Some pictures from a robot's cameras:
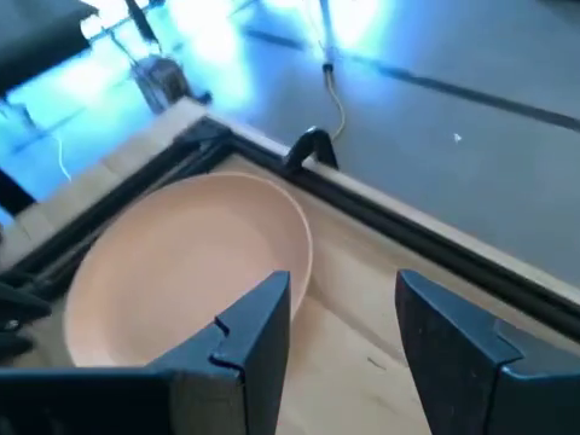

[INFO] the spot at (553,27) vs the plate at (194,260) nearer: The plate at (194,260)
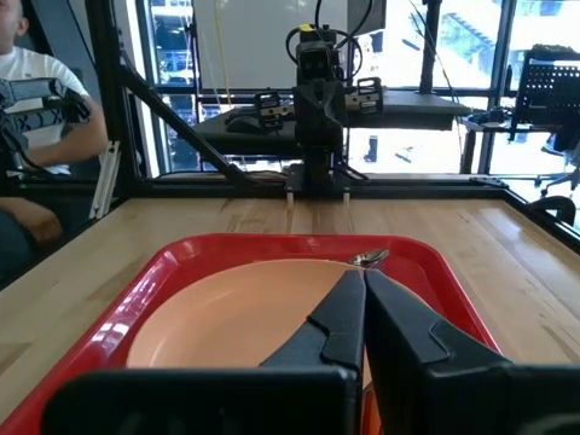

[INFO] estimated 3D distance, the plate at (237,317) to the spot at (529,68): 7.8 ft
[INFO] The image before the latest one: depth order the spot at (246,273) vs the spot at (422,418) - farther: The spot at (246,273)
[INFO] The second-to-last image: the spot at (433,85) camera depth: 6.1 ft
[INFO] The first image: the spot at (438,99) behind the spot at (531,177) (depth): 1.3 ft
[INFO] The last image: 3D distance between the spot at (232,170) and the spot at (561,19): 10.4 ft
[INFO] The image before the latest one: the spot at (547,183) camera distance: 4.6 ft
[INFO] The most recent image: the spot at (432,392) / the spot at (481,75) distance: 12.5 ft
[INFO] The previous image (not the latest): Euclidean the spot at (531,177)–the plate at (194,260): 4.7 ft
